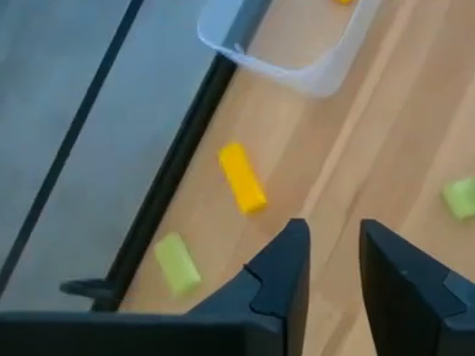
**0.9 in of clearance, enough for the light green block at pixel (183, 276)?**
nope

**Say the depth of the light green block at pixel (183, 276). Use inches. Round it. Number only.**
16

